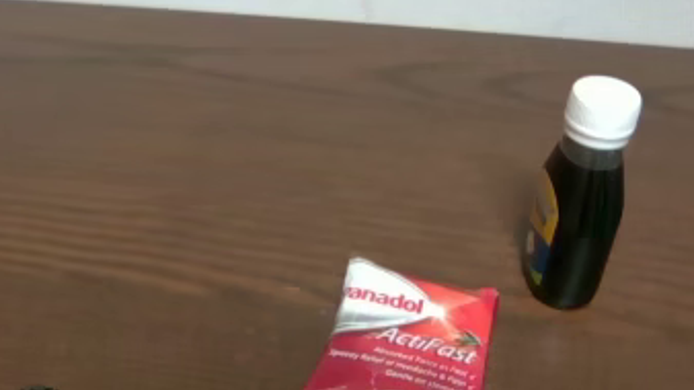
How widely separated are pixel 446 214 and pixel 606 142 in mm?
129

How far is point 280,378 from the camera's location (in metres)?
0.297

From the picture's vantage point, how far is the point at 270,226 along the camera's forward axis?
1.241 ft

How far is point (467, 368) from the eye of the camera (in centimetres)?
25.8

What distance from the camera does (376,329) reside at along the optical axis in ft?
0.884

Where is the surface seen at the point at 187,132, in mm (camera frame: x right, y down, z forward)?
(-108, -43, 457)

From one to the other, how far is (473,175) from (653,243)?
0.372 ft

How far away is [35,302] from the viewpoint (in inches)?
13.04

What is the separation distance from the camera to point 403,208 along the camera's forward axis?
0.393 metres

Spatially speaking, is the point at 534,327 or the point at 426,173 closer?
the point at 534,327

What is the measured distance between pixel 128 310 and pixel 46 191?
119mm

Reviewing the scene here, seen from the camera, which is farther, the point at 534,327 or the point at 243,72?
the point at 243,72

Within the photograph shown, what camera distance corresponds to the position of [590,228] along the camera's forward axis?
29.8 centimetres

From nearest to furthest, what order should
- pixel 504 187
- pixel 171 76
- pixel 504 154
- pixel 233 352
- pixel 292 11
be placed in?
pixel 233 352 → pixel 504 187 → pixel 504 154 → pixel 171 76 → pixel 292 11

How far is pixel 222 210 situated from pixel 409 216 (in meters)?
0.108

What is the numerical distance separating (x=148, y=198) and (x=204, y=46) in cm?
20.9

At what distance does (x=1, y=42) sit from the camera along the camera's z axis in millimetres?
565

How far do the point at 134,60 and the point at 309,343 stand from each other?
0.328 m

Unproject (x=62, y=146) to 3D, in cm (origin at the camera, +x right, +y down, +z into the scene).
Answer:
(-18.5, -3.2, 44.1)

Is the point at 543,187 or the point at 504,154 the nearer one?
the point at 543,187

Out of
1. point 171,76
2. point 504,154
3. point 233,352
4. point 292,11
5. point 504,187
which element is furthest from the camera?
point 292,11

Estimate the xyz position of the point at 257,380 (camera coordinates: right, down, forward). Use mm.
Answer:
(-39, 82, 296)

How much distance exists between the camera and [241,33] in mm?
584
